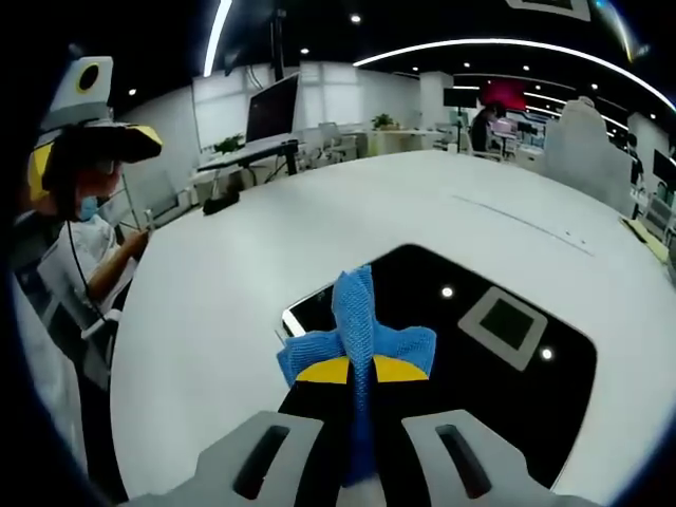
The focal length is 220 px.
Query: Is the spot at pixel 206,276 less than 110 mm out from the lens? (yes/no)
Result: no
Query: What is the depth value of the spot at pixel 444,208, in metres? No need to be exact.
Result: 0.33 m
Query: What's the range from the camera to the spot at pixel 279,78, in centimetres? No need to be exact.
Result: 61 cm
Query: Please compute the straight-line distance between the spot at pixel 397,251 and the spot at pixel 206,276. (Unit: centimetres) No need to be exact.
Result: 23 cm
